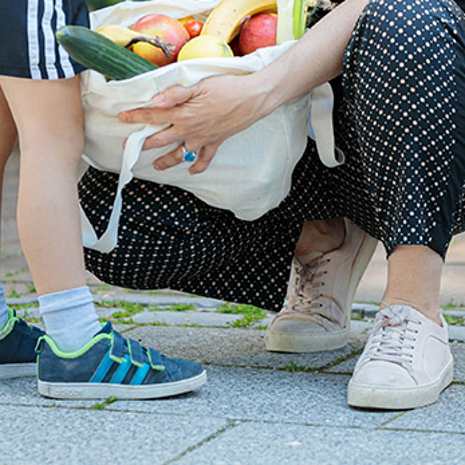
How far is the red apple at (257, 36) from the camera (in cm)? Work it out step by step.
Endpoints: (275, 14), (240, 55)
Real size ~ 9.9 cm
Size in pixels = sqrt((275 - 240)**2 + (55 - 14)**2) = 54 px
Focal length ~ 2460 px
Distance = focal length * real size / size in pixels = 2460 * 9.9 / 54 = 451.0 cm
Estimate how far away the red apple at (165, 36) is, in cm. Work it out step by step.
Endpoints: (133, 29), (186, 30)
Real size ~ 9.7 cm
Size in pixels = sqrt((186 - 133)**2 + (30 - 29)**2) = 53 px
Distance = focal length * real size / size in pixels = 2460 * 9.7 / 53 = 450.2 cm
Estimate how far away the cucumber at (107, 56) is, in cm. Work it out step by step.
Endpoints: (58, 31), (140, 75)
Real size ~ 15.3 cm
Size in pixels = sqrt((140 - 58)**2 + (75 - 31)**2) = 93 px
Distance = focal length * real size / size in pixels = 2460 * 15.3 / 93 = 404.7 cm
